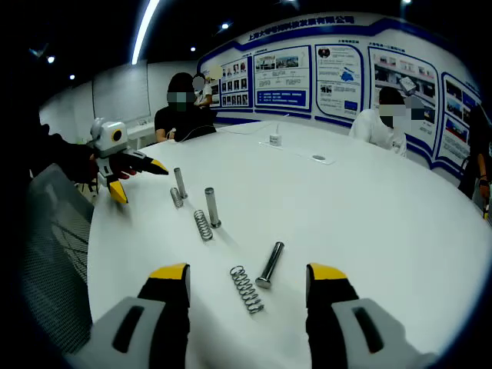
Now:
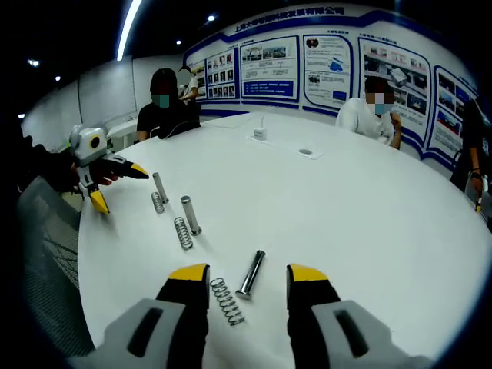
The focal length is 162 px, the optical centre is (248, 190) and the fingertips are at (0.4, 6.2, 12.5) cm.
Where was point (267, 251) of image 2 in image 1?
[284, 242]
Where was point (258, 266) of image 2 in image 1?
[277, 256]
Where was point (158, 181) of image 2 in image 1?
[179, 176]
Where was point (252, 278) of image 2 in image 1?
[272, 267]
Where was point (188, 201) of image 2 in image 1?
[212, 192]
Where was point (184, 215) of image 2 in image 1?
[205, 207]
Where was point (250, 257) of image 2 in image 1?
[269, 248]
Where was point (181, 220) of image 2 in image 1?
[201, 213]
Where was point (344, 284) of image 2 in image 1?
[356, 280]
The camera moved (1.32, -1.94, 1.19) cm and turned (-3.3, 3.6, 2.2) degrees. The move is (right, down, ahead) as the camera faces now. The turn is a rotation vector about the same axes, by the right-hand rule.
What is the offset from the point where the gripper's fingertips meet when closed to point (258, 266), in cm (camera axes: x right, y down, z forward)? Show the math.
In image 1: (277, 256)
Lens distortion: too large to triangulate
Depth ≈ 15.8 cm
Right of the camera ≈ 1.0 cm
Down from the camera ≈ 8.1 cm
Offset = (right, down, depth) - fingertips = (1.0, 8.1, 15.8) - (0.4, 6.2, 12.5) = (0.6, 1.9, 3.3) cm
Is that point where the fingertips would close? no
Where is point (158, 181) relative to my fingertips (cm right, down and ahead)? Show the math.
In image 1: (179, 176)
Lens distortion: noticeable, but triangulation still works here
Without the rotation = (179, 176) rotated by (3.3, -3.6, -2.2) degrees = (165, 169)
Disparity in y = 169 - 181 = -12 px
Pixels from centre = 169 - 190 = -21 px
Depth = (focal length × move down - pixels from centre × move ahead) / disparity = (162 × (-1.94) - (-21) × 1.19) / (-12) = (-314.28 - (-24.99)) / (-12) = -289.29 / (-12) = 24.1 cm
Right of the camera ≈ -15.0 cm
Down from the camera ≈ -1.4 cm
Offset = (right, down, depth) - fingertips = (-15.0, -1.4, 24.1) - (0.4, 6.2, 12.5) = (-15.4, -7.6, 11.6) cm
Is that point where the fingertips would close? no
